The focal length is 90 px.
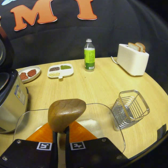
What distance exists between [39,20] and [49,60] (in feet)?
1.341

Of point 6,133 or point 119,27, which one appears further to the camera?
point 119,27

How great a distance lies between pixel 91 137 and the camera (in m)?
0.089

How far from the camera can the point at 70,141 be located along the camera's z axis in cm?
7.9

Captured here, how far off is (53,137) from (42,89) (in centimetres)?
35.4

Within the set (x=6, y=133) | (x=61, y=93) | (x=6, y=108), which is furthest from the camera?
(x=61, y=93)

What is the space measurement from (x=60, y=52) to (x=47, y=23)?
0.296 m

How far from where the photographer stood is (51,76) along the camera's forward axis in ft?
1.499

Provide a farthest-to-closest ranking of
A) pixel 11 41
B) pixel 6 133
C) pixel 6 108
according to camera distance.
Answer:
pixel 11 41 > pixel 6 133 > pixel 6 108

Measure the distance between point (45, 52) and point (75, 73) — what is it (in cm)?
35.0

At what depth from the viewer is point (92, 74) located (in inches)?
19.09

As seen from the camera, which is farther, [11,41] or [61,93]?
[11,41]

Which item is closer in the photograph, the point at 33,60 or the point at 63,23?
the point at 63,23

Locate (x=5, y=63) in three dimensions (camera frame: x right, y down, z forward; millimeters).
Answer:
(-270, -82, 197)

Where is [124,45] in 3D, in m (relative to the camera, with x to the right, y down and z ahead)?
(0.287, -0.270, 0.465)

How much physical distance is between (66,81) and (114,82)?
9.81 inches

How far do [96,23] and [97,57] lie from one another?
349 millimetres

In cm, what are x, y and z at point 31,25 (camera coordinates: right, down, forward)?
(-35.1, -51.1, 39.9)

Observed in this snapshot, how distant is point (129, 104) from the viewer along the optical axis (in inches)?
10.33

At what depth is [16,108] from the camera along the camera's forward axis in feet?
0.585

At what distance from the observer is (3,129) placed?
0.129 m

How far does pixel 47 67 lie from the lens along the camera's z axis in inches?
22.90

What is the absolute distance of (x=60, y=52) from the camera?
634 mm
